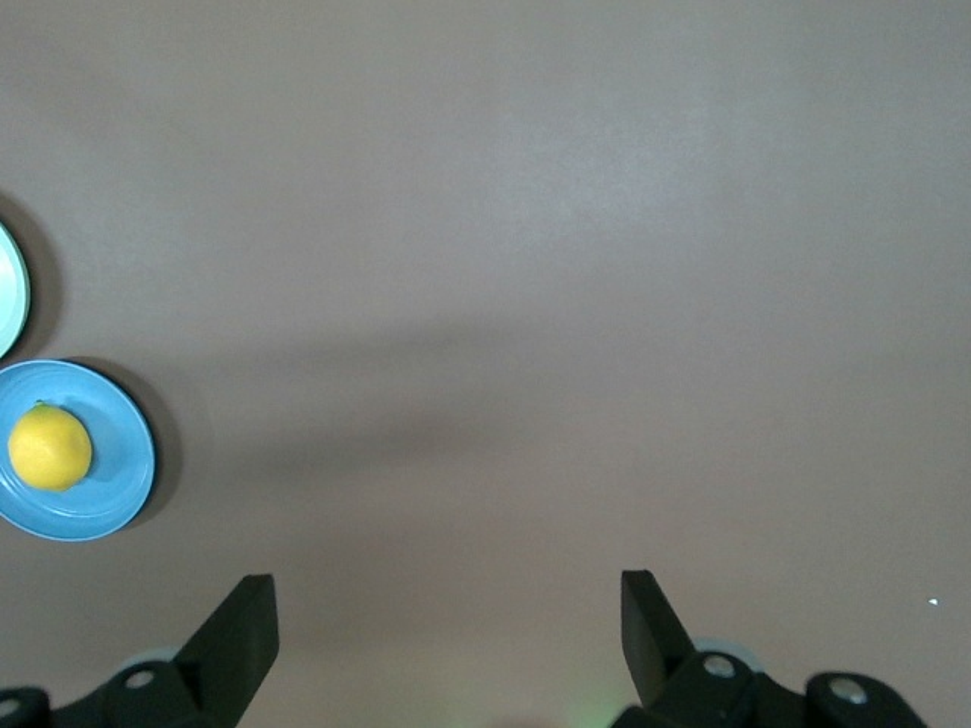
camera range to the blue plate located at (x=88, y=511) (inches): 25.0
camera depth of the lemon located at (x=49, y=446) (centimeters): 56.9
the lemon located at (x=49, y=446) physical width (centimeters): 8.0
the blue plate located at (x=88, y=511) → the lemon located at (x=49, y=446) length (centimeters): 10.4
